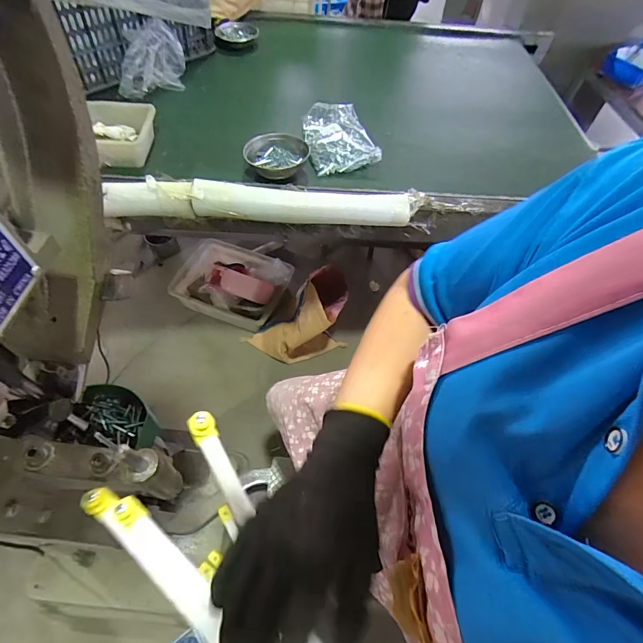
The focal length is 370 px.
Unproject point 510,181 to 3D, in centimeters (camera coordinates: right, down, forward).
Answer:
(58.4, -43.2, 114.8)

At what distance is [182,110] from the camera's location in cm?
109.2

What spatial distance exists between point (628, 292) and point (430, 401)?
11.5 centimetres

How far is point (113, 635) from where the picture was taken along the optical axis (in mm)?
1111

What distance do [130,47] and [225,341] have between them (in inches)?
41.64

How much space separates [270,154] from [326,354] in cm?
92.6

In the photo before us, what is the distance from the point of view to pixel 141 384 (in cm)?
150.2

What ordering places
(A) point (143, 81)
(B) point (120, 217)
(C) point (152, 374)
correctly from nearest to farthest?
(B) point (120, 217)
(A) point (143, 81)
(C) point (152, 374)

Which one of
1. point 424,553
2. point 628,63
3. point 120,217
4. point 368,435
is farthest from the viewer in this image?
point 628,63

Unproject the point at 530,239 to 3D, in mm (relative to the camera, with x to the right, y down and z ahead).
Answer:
(138, -54, 246)

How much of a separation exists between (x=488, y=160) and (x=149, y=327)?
143.8 centimetres

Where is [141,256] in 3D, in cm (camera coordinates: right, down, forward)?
(-88.3, -32.1, 182.8)

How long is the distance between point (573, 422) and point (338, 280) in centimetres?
141.6

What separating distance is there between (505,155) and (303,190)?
672mm

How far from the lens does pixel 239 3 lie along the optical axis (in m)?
1.396

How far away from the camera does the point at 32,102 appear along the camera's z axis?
7.87 inches

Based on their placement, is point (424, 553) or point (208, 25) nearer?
point (424, 553)

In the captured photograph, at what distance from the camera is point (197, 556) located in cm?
111.2

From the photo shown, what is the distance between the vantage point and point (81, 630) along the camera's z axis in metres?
1.092

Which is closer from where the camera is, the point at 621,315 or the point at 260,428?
the point at 621,315

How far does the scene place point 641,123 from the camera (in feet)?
6.408

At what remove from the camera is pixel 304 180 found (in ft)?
3.034

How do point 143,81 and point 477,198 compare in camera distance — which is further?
point 143,81
